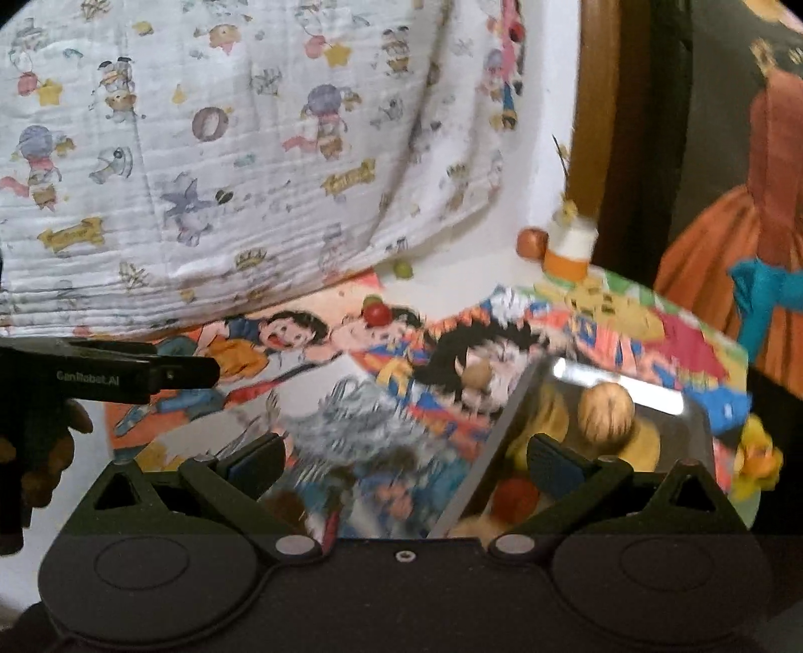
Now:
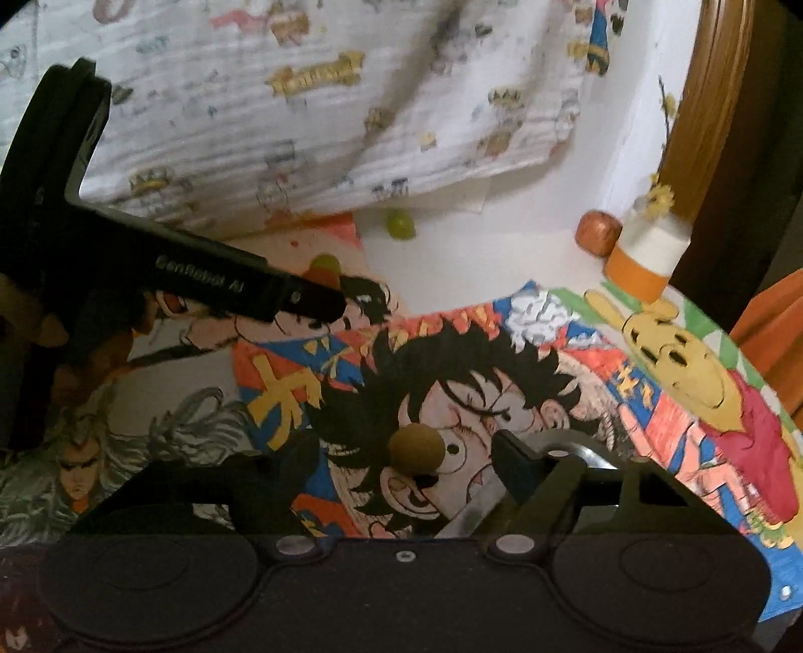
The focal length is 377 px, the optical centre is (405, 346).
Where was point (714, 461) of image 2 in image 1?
[643, 352]
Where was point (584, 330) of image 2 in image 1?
[540, 306]
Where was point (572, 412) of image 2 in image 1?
[548, 350]
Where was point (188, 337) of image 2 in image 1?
[306, 359]
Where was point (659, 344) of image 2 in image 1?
[593, 304]
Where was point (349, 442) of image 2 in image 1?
[438, 383]
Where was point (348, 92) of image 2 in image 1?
[368, 186]
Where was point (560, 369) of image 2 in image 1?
[533, 332]
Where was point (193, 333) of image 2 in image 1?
[308, 356]
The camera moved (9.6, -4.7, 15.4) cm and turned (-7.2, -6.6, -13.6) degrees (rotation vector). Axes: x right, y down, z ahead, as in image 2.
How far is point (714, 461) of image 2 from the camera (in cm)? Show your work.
Same point in image 1: (643, 352)
Lens distortion: too large to triangulate
Depth by eye ≈ 18.4 cm
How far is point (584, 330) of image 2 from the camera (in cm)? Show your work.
Same point in image 1: (540, 306)
Lens distortion: too large to triangulate
Depth by eye ≈ 27.7 cm
